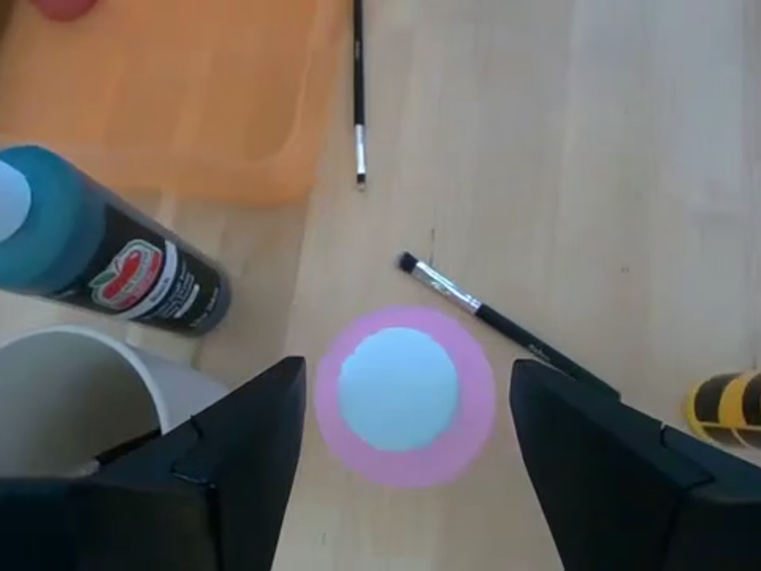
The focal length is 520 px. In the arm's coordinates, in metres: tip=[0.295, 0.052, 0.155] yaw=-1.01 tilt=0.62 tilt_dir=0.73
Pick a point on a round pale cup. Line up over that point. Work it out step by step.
Round pale cup: at (40, 416)
Where the gripper would land: (417, 410)
Gap right in the image ≈ -0.142 m
Gap up in the image ≈ -0.006 m
Image right, in the arm's axes = (cos(yaw), sin(yaw)) = (cos(-1.01), sin(-1.01)) = (0.532, -0.847)
Image up, in the arm's axes = (-sin(yaw), cos(yaw)) = (0.847, 0.532)
Move = gap right × image right + gap up × image up = -0.142 × (0.532, -0.847) + (-0.006) × (0.847, 0.532) = (-0.081, 0.117) m
New position = tip + move = (0.295, 0.052) + (-0.081, 0.117) = (0.214, 0.169) m
Length of the move = √((-0.081)² + 0.117²) = 0.142 m
Lined up before the move (within 0.02 m)? 0.142 ≥ 0.02, so no
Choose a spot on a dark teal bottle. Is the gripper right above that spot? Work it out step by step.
Dark teal bottle: at (62, 251)
Where the gripper would land: (417, 410)
Gap right in the image ≈ -0.112 m
Gap up in the image ≈ 0.046 m
Image right, in the arm's axes = (cos(yaw), sin(yaw)) = (cos(-1.01), sin(-1.01)) = (0.532, -0.847)
Image up, in the arm's axes = (-sin(yaw), cos(yaw)) = (0.847, 0.532)
Move = gap right × image right + gap up × image up = -0.112 × (0.532, -0.847) + 0.046 × (0.847, 0.532) = (-0.021, 0.119) m
New position = tip + move = (0.295, 0.052) + (-0.021, 0.119) = (0.274, 0.171) m
Length of the move = √((-0.021)² + 0.119²) = 0.121 m
Lined up (within 0.02 m)? 0.121 ≥ 0.02, so no
